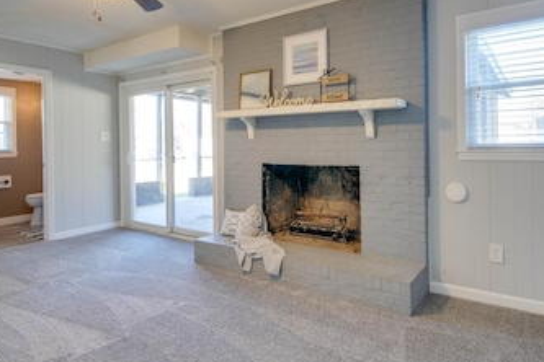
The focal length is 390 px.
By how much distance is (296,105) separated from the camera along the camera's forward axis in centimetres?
350

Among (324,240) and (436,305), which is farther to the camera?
(324,240)

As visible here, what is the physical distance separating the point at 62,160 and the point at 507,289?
499cm

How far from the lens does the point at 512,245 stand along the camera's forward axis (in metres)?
2.78

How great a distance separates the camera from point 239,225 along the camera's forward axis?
3.87 m

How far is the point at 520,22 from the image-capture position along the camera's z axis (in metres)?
2.57

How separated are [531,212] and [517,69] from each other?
3.30 ft

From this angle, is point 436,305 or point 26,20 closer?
point 436,305

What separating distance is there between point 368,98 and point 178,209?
9.79ft

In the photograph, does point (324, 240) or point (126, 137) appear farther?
point (126, 137)

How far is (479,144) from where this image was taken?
282cm

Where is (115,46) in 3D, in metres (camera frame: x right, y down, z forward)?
(-1.92, -1.69, 4.65)

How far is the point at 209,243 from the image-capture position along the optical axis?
3.81 meters

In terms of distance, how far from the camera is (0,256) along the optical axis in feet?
14.0

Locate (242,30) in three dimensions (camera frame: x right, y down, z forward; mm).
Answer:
(-305, -1619, 3950)

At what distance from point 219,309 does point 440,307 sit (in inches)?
62.7

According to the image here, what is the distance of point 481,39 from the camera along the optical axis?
8.97ft

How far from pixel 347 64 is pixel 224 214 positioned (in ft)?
6.78

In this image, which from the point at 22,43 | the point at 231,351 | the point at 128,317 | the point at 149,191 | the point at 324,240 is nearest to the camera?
the point at 231,351

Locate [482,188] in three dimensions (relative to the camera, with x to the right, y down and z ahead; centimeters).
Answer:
(156, 4, 284)

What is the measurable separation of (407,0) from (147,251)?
359 centimetres

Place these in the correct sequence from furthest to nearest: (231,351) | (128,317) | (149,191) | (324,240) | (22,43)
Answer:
(149,191)
(22,43)
(324,240)
(128,317)
(231,351)

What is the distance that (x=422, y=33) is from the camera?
114 inches
